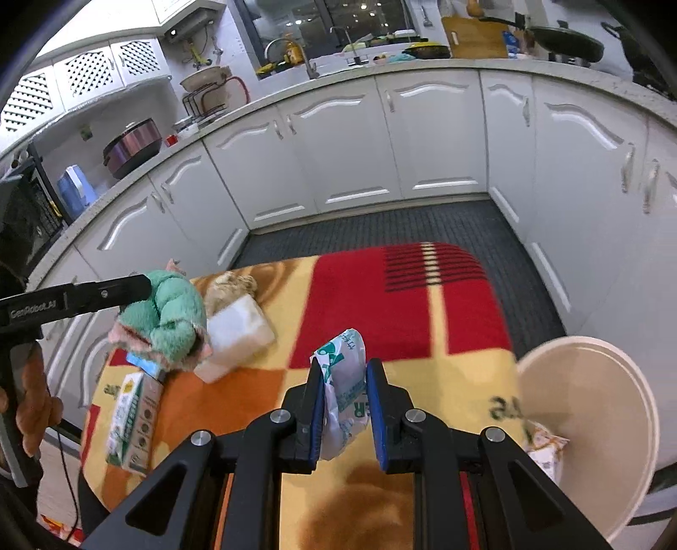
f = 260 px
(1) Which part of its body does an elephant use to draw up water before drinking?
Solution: An elephant uses its trunk to draw up water.
(2) I want to know how far the white foam block near (237, 334) is from the camera. (in meters)
Solution: 0.229 m.
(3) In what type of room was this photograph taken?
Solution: A kitchen
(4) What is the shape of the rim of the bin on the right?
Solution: Round
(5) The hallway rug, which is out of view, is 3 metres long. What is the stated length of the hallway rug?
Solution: The hallway rug is stated to be 3 metres long.
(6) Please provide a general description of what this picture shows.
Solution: A black gripper holds a crumpled wrapper above a colourful cloth-covered surface bearing several items, with white cabinets and a long counter curving around the background.
(7) how much further is the small carton near (131, 415) than the crumpled white-and-green plastic wrapper near (345, 381) from the cam
(in meters)
Solution: 0.078 m.
(8) How far is the small carton near (131, 415) from point (364, 144) in meters?
Solution: 1.257 m.
(9) From the camera, how far is point (402, 142) in meters?
Solution: 1.030 m.
